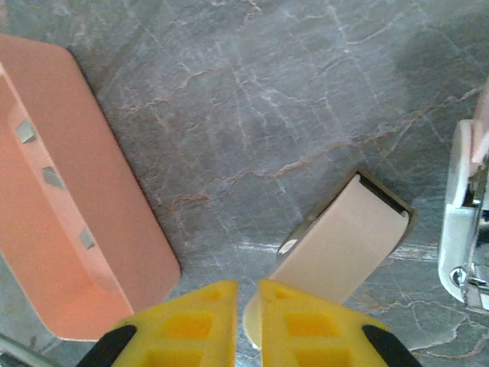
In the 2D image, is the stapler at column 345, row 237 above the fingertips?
Yes.
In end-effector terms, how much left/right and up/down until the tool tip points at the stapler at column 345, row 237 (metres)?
Go 0.030 metres to the right and 0.016 metres up.
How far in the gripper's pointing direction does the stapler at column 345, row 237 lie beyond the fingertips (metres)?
0.007 metres in the pointing direction.
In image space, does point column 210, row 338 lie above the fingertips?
No.
